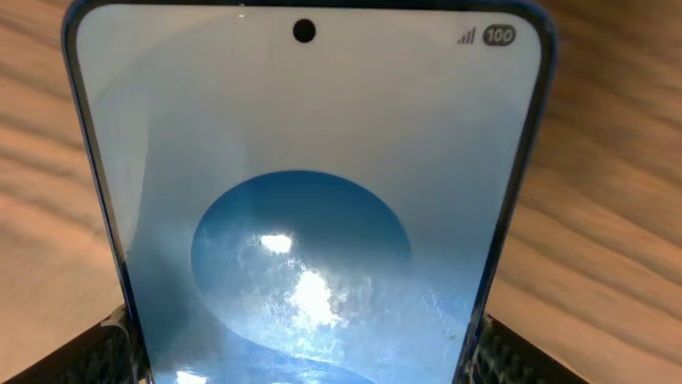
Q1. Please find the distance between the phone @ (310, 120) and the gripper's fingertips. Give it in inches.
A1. 2.2 in

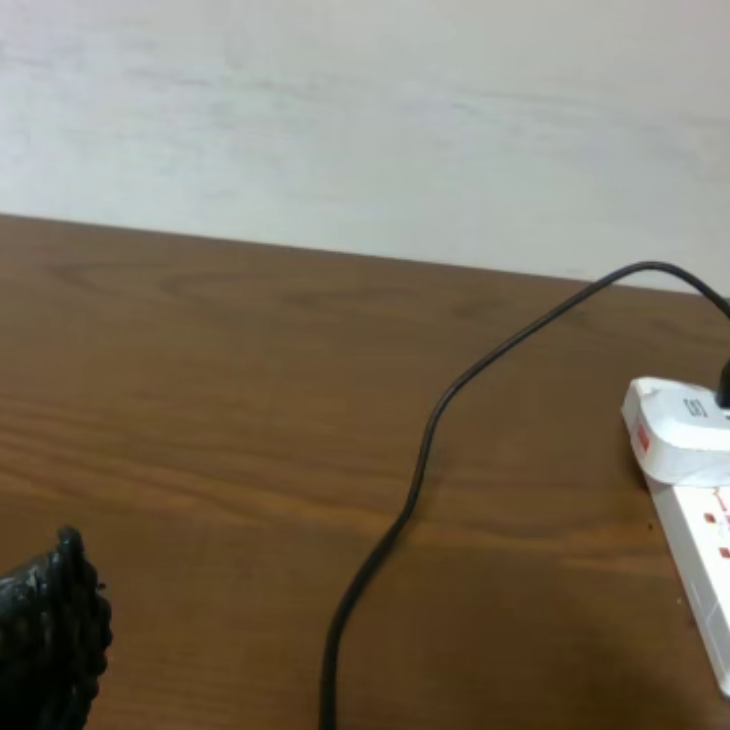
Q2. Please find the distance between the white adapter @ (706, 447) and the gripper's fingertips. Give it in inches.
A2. 10.8 in

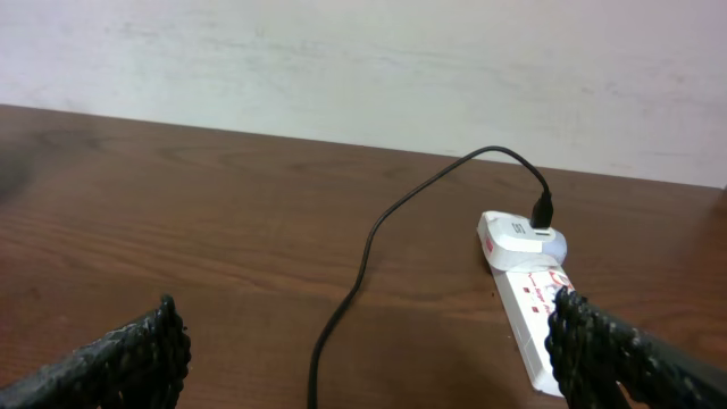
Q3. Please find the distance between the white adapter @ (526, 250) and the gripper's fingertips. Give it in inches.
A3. 10.8 in

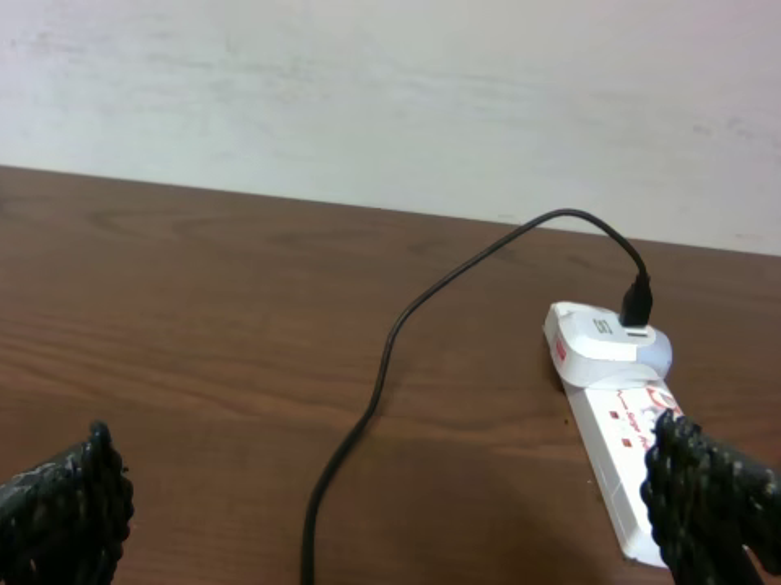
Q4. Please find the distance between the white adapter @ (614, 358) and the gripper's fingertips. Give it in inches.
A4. 10.8 in

